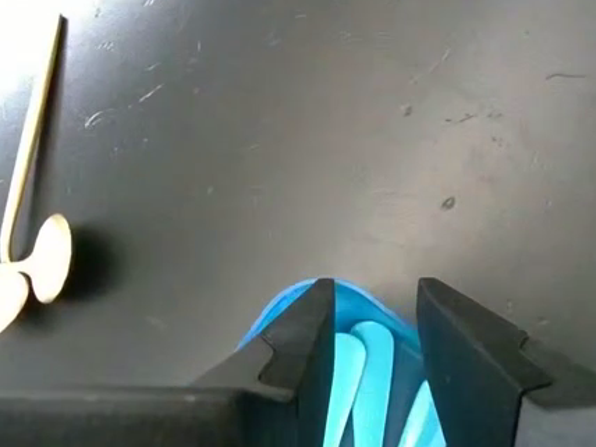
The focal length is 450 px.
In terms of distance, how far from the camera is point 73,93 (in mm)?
249

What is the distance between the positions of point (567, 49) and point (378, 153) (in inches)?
3.57

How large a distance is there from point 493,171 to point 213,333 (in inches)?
5.41

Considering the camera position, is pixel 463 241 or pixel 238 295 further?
pixel 238 295

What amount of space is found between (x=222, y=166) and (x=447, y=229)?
0.107 m

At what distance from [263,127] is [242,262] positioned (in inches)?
2.51

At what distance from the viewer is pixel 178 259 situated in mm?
212

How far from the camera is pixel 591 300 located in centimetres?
16.0

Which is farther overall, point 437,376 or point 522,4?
point 522,4

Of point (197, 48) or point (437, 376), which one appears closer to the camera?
point (437, 376)

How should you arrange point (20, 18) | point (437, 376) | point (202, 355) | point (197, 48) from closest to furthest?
1. point (437, 376)
2. point (202, 355)
3. point (197, 48)
4. point (20, 18)

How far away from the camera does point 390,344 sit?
164 millimetres

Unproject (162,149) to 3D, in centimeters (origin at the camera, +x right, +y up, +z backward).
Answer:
(-6.6, 3.6, -22.6)

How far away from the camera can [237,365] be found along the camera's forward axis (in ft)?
0.213

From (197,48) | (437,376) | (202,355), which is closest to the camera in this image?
(437,376)

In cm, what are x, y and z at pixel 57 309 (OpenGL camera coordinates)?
(-11.5, -4.1, -22.5)

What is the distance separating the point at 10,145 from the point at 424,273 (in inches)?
8.98

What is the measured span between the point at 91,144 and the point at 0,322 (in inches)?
3.68

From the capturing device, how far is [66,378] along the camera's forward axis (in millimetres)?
216

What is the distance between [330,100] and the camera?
20.6 cm

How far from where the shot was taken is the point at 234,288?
0.202 metres

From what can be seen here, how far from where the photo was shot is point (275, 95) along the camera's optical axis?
0.705 feet

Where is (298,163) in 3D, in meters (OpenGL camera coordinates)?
(0.001, 0.027, -0.205)
